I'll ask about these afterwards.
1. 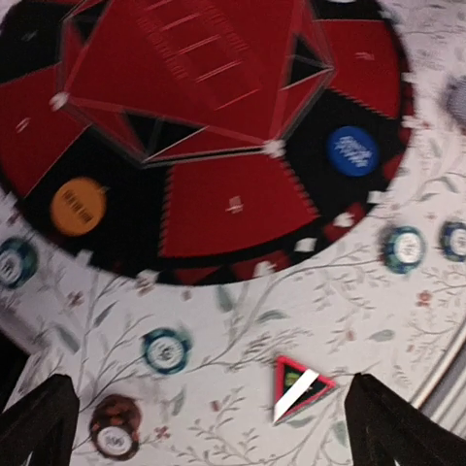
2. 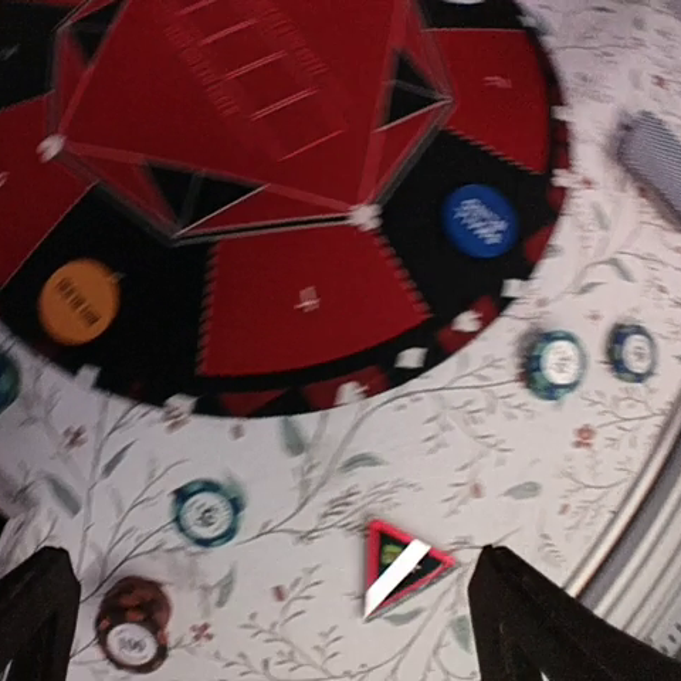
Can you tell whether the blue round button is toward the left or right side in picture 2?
right
